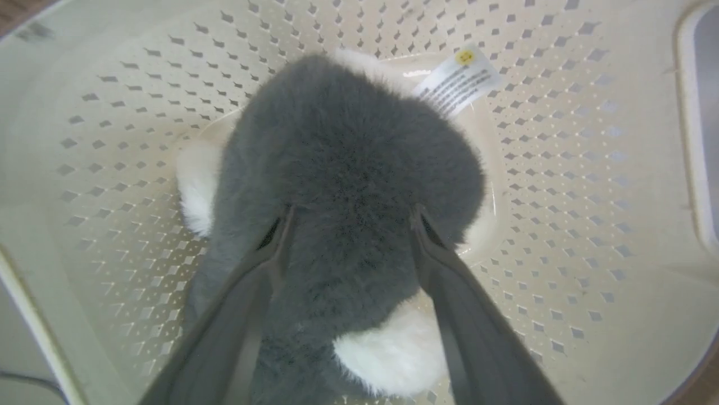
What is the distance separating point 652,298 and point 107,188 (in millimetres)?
291

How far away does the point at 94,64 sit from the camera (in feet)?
0.39

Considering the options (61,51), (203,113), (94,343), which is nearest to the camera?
(61,51)

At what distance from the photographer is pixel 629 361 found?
12.1cm

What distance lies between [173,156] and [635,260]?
0.29 metres

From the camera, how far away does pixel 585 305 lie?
0.15 m

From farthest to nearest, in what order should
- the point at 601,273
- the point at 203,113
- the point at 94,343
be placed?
1. the point at 203,113
2. the point at 601,273
3. the point at 94,343

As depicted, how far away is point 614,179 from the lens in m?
0.14

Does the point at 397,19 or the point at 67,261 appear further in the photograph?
the point at 397,19

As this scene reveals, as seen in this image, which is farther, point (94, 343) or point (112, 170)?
point (112, 170)

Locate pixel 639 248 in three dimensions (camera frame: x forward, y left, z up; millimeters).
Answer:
(135, -146, -27)

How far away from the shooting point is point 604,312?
0.14 m

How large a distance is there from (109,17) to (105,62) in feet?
0.09

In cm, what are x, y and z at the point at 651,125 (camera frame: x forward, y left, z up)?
(11.9, -13.6, 3.3)

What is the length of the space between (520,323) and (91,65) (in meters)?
0.28

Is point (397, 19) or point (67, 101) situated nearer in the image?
point (67, 101)

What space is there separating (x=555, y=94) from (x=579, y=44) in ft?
0.11

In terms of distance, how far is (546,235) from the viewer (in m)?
0.20

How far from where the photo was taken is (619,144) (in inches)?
5.39

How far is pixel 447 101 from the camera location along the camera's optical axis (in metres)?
0.22

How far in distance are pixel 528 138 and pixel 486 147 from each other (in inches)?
1.43

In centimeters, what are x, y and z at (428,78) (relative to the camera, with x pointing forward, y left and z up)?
(21.8, -5.7, 9.4)

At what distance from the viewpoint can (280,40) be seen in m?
0.16
